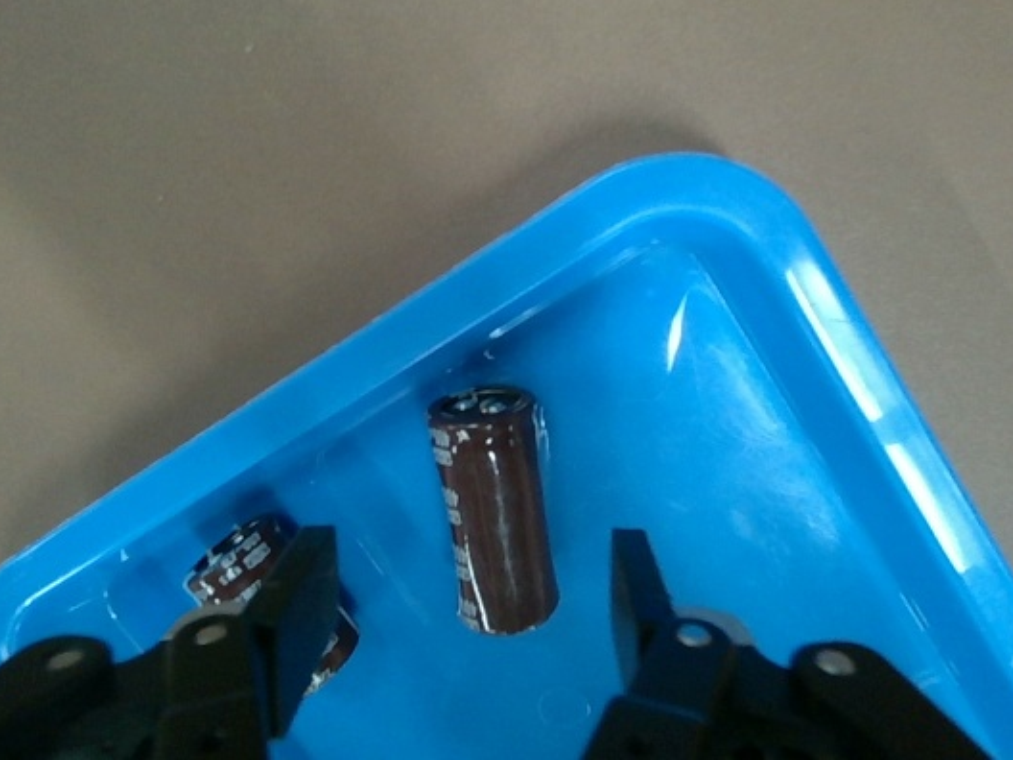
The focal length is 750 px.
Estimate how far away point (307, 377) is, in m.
0.18
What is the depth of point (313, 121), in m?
0.20
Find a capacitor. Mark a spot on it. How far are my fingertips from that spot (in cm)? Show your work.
Where the fingertips would meet: pixel (471, 588), depth: about 16.4 cm
Capacitor: pixel (495, 507), depth: about 18.9 cm
Ahead = object depth - fingertip depth = 18.9 - 16.4 = 2.5 cm
Right of the fingertips: about 0.5 cm
Down from the fingertips: about -1.1 cm
Distance = sqrt(ahead^2 + right^2 + down^2) = sqrt(2.5^2 + 0.5^2 + (-1.1)^2) = 2.8 cm
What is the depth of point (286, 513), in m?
0.23
